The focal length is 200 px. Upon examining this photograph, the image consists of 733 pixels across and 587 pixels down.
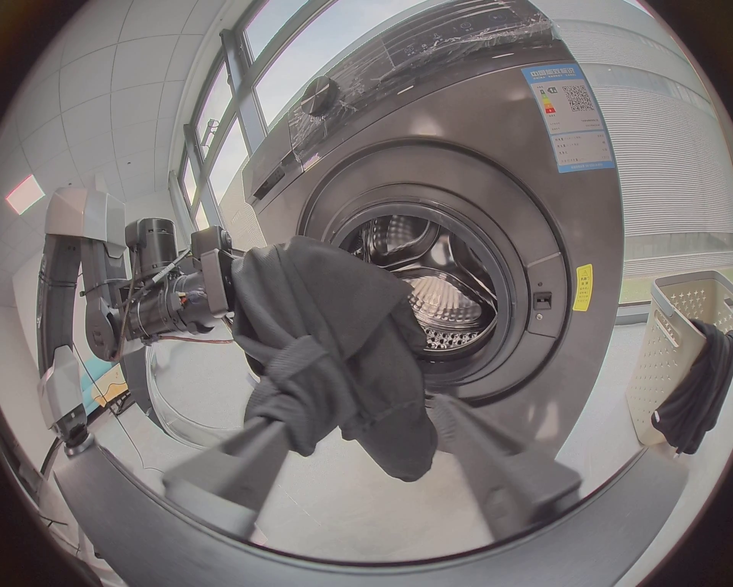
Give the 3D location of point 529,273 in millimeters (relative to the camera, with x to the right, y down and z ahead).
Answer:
(186, -23, 188)

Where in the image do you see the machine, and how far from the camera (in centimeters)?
(504, 206), 17.3 centimeters

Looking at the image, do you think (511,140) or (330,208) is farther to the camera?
(330,208)

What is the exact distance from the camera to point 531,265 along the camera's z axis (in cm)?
18.2

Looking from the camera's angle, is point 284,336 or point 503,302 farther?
point 503,302

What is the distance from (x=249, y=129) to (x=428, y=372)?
1.742 metres

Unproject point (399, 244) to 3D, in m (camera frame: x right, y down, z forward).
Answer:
(0.100, -0.150, 0.591)

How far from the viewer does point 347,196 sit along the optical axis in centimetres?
27.3

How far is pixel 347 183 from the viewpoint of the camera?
0.261 meters

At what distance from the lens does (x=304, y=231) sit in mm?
348

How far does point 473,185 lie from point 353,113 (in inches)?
6.72

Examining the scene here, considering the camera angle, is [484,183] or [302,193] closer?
[484,183]

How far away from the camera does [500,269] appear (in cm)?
20.3

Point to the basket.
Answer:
[676, 337]

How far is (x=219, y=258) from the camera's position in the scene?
0.132m

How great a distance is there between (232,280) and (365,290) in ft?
0.375

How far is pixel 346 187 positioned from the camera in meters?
0.266

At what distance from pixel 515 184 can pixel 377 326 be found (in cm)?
19.9

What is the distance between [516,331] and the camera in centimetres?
22.1
